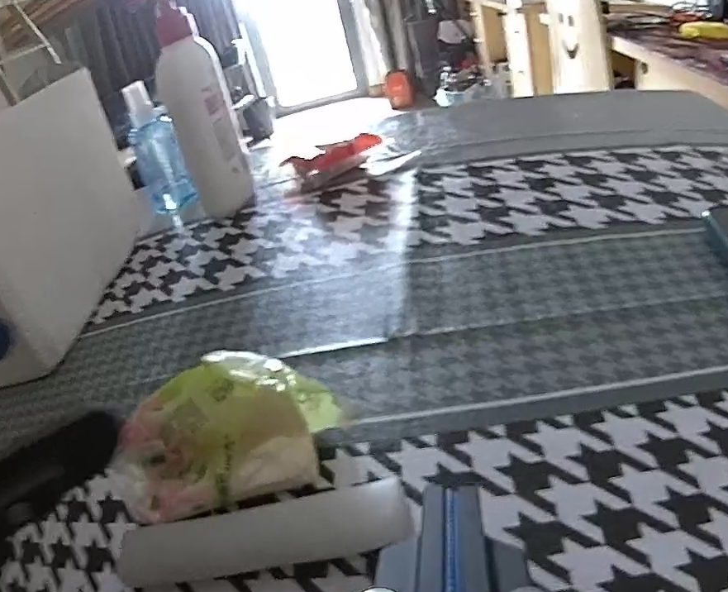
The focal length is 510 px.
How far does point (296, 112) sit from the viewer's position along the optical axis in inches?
151.90

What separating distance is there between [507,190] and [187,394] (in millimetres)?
232

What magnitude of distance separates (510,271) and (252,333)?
133 mm

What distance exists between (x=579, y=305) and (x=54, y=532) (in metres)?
0.263

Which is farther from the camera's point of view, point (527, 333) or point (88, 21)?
point (88, 21)

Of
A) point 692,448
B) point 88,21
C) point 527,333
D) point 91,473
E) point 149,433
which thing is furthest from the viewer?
point 88,21

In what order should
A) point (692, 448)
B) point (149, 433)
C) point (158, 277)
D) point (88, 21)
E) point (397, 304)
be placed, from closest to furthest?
point (692, 448) → point (149, 433) → point (397, 304) → point (158, 277) → point (88, 21)

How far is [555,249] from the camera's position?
0.820ft

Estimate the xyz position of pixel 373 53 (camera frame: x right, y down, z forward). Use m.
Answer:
(0.004, -1.854, 3.560)

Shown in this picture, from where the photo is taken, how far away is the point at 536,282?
23.1 cm

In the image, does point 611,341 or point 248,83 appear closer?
point 611,341

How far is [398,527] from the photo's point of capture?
0.142 m

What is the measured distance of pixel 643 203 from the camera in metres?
0.268

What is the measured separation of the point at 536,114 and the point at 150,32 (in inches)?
154.71

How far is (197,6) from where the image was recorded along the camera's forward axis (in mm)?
3136

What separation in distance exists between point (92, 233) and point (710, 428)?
399 millimetres

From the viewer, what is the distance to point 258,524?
0.486ft

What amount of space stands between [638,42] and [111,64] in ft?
13.171

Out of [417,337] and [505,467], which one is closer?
[505,467]

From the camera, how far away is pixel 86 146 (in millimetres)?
342

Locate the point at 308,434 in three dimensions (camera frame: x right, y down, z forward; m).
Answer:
(-0.020, 0.048, 0.175)

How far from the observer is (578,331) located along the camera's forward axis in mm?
198

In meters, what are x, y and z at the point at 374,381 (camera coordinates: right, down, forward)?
(0.004, 0.035, 0.205)
